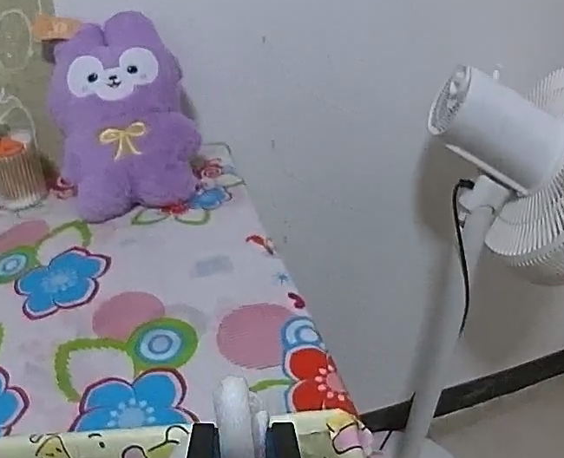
Report the point-to-point distance between the spot at pixel [208, 236] and the white pedestal fan at [547, 172]. [millimetres] 388 mm
Give me the range from the camera to the white pedestal fan at [547, 172]. [millimetres] 557 mm
Give the 3D distance separating the spot at pixel [510, 321] and the spot at pixel [364, 75]. [millimetres] 642 mm
So how far away from us is the spot at pixel [364, 75] in this picture? [millimetres] 659 mm
Tell me the distance from the viewpoint to the spot at pixel [475, 358]. [millimetres] 1055 mm
Distance of the spot at pixel [270, 225] from the lens? [millimetres] 727 mm
